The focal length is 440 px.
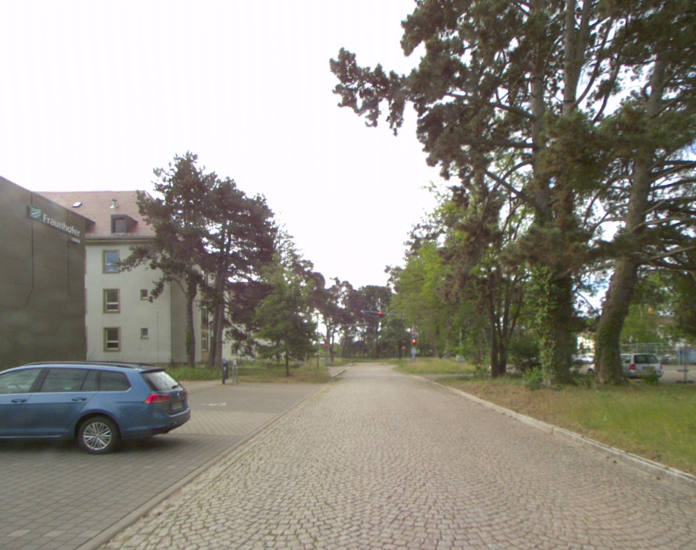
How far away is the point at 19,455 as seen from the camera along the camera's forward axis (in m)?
7.34

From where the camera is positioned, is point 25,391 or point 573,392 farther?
point 573,392

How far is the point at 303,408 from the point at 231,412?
2369mm

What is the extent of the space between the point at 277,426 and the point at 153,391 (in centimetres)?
398

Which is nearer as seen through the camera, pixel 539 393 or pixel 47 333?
pixel 539 393

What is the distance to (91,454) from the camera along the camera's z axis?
22.1 ft

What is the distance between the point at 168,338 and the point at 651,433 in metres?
38.7

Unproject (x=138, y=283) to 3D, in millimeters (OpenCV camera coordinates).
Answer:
(-18407, 1055, 40107)

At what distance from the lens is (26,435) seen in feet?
22.1

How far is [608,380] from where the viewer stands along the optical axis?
13616 mm

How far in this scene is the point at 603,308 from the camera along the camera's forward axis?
55.6 ft

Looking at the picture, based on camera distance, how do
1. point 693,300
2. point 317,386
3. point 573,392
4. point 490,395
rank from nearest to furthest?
1. point 573,392
2. point 490,395
3. point 693,300
4. point 317,386

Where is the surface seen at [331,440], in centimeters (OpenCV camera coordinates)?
(-32, 330, 828)

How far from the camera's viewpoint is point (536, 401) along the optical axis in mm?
11864

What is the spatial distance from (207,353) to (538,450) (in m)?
44.2

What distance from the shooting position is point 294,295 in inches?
1124

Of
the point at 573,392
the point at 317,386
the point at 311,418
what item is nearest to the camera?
the point at 311,418

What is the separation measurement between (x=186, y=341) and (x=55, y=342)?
1752cm

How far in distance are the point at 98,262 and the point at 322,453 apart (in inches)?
1598

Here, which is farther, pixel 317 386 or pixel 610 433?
pixel 317 386

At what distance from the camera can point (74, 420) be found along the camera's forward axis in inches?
268

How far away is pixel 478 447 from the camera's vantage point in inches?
290

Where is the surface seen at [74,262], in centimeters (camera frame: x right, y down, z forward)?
(-1604, -49, 2709)
